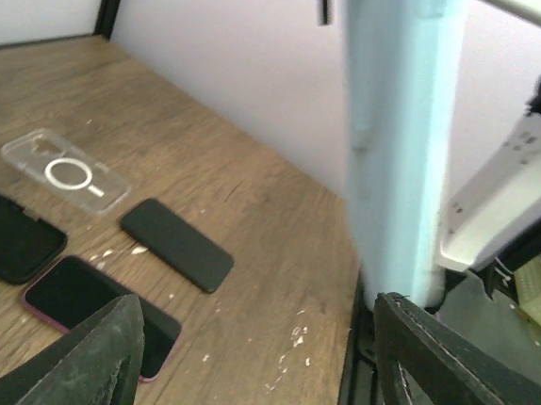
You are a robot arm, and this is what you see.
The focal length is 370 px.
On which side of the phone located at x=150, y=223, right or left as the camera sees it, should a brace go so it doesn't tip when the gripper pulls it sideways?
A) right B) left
A)
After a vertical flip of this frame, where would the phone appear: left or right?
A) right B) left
B)
